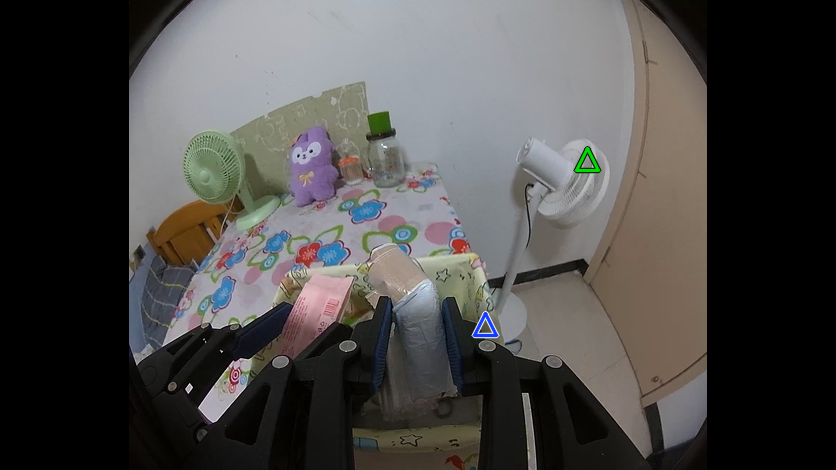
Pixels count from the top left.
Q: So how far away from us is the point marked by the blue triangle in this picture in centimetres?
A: Approximately 15.1 cm.
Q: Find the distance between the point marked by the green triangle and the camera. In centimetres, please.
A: The camera is 41.2 cm from the point marked by the green triangle.
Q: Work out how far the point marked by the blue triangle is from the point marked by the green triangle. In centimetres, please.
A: 54.8 cm
